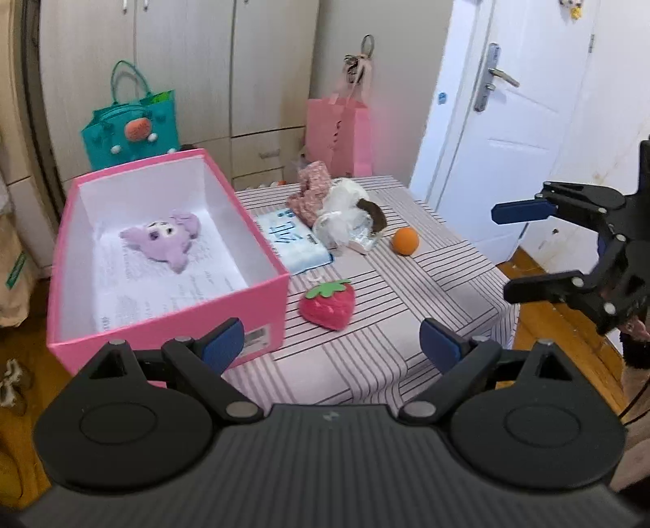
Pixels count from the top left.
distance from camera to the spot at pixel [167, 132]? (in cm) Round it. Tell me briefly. I'd estimate 78 cm.
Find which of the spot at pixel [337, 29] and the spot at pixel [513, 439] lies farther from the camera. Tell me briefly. The spot at pixel [337, 29], by depth.
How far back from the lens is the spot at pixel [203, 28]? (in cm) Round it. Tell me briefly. Approximately 77 cm.
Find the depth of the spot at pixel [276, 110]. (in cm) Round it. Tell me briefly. Estimated at 116 cm.
